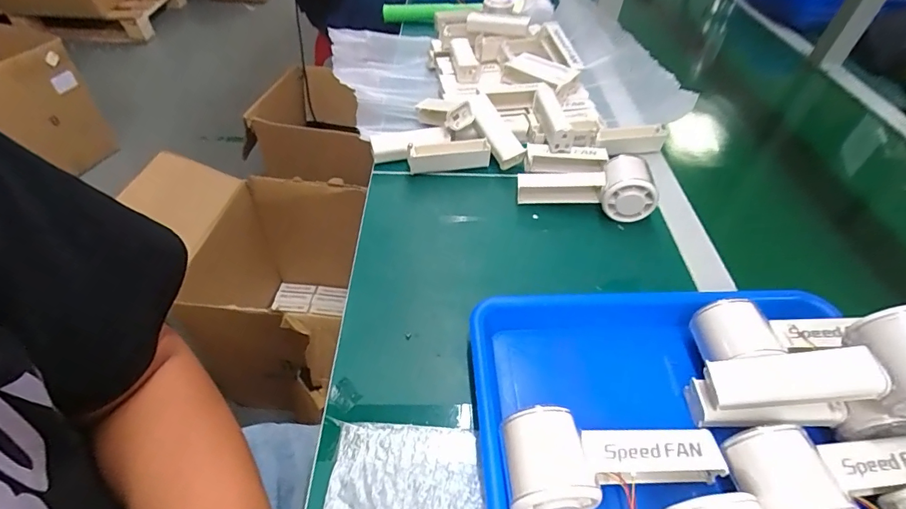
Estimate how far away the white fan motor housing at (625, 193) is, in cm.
50.7
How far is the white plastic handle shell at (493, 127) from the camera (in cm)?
59.4
